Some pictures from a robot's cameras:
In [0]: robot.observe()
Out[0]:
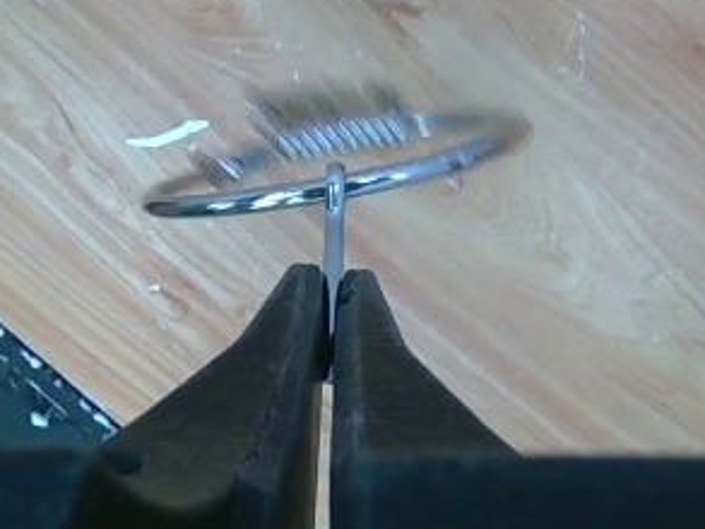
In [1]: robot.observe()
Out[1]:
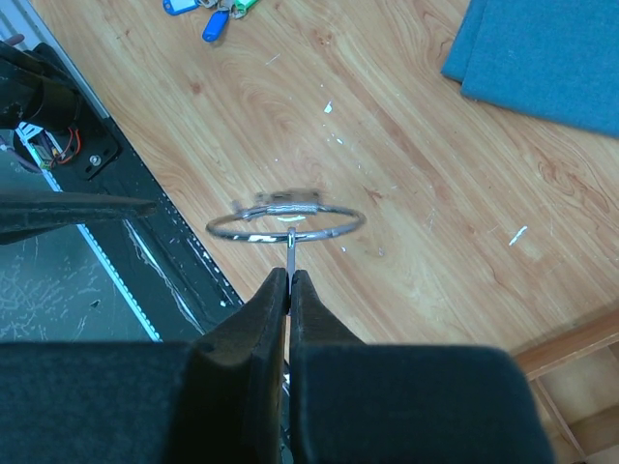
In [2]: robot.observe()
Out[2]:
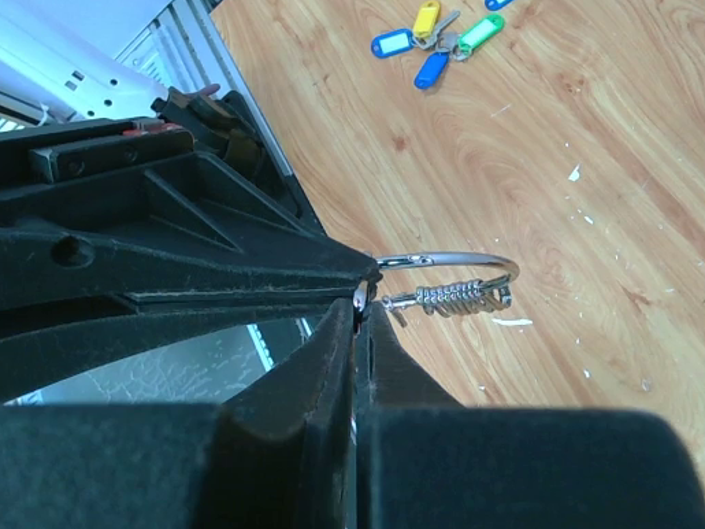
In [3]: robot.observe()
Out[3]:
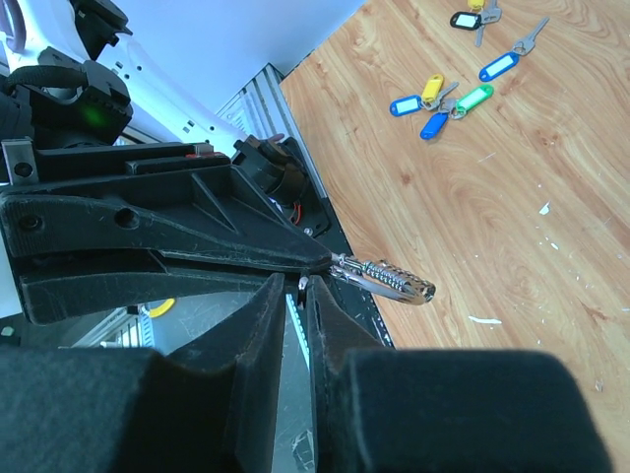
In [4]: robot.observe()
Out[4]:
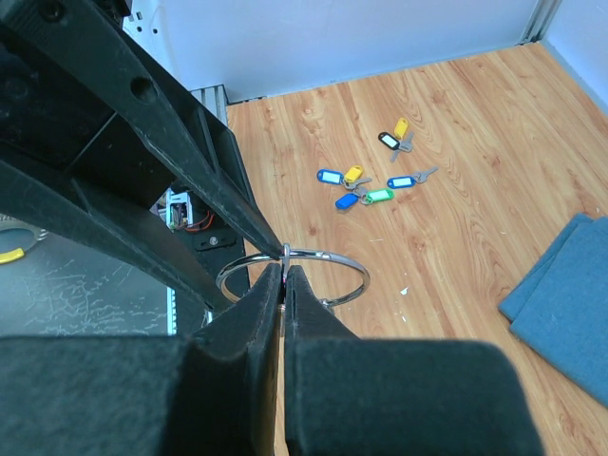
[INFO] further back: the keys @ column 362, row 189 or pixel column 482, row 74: pixel column 482, row 74
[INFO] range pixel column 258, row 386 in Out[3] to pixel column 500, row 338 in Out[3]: 40 cm
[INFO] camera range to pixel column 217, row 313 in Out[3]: 67 cm
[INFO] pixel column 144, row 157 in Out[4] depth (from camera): 18 cm
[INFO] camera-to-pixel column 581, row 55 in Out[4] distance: 75 cm
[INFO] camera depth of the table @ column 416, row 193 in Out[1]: 42 cm
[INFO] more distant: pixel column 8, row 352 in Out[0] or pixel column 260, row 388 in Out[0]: pixel column 8, row 352 in Out[0]
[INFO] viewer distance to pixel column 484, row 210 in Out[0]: 35 cm
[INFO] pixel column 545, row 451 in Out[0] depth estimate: 37 cm
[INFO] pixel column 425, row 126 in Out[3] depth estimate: 52 cm
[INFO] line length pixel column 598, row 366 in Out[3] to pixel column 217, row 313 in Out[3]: 54 cm
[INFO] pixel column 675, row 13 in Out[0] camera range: 32 cm
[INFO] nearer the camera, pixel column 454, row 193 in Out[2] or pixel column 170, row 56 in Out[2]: pixel column 454, row 193 in Out[2]
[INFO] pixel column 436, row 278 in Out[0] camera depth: 36 cm
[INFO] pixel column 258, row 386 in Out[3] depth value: 8 cm
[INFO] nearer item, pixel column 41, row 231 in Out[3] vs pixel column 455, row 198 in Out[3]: pixel column 41, row 231 in Out[3]
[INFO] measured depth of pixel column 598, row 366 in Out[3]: 35 cm
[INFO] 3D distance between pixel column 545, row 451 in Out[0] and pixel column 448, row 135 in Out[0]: 13 cm
